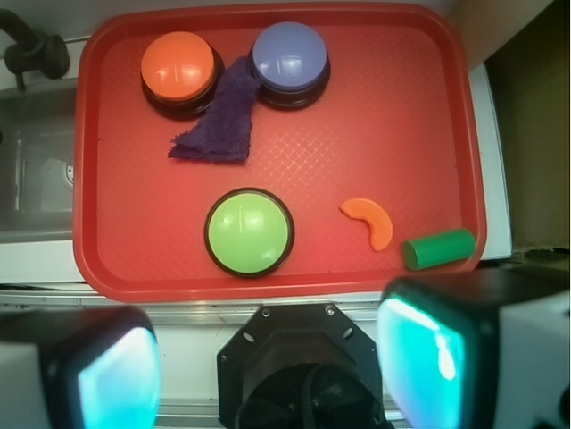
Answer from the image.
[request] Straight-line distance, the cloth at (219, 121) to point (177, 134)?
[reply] They're about 1.9 inches apart.
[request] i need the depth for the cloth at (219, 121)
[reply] The depth is 11.3 inches.
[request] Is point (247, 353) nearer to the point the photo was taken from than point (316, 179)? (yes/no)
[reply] Yes.
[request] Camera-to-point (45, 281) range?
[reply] Its depth is about 11.3 inches.
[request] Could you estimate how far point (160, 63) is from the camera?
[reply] It's roughly 10.8 inches from the lens.
